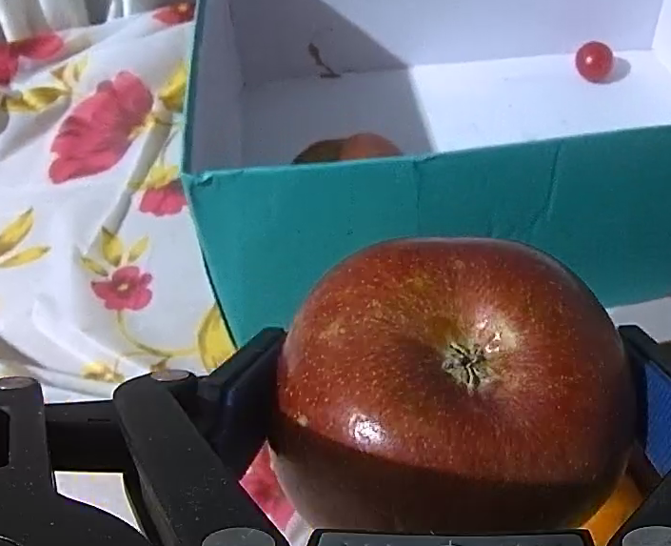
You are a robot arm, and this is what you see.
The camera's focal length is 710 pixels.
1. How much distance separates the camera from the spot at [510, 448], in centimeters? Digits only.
10
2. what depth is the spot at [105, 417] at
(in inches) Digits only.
4
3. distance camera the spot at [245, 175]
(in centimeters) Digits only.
23
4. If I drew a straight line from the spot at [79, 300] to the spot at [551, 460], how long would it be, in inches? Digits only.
11
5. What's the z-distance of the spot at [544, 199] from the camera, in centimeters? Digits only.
25
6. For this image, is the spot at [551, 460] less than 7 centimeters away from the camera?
No
